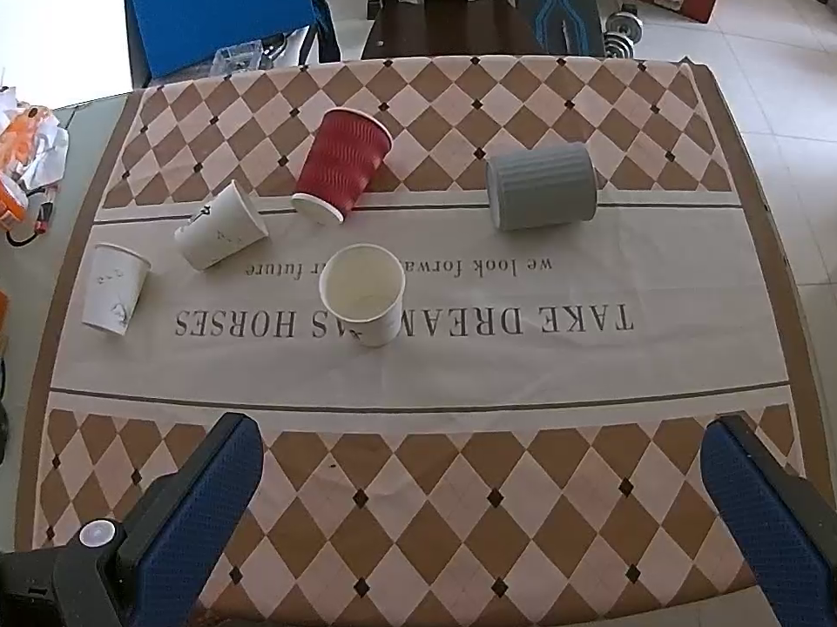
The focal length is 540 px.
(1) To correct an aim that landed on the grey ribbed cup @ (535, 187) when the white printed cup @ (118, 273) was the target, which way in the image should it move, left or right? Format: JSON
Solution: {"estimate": "left"}
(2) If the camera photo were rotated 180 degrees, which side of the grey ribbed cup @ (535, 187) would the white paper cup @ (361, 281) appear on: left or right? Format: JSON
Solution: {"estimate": "right"}
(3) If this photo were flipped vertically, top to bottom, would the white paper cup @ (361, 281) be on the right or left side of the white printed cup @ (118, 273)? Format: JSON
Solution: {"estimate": "right"}
